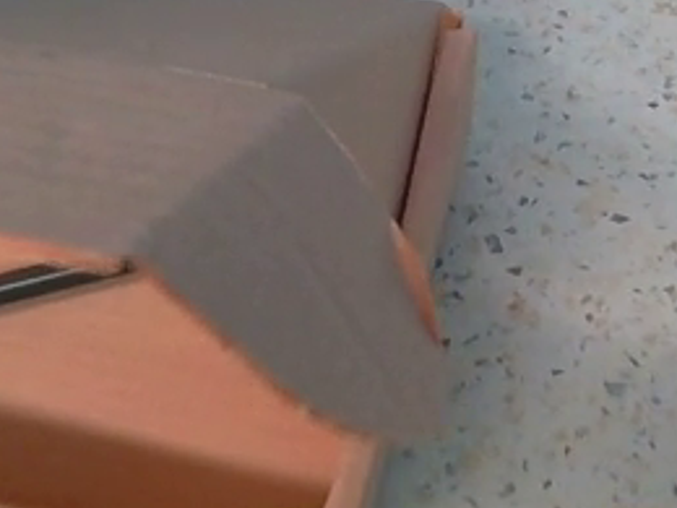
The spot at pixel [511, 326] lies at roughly 211 mm from the camera.
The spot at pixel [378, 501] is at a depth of 197 mm.
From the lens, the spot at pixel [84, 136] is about 87 mm away.
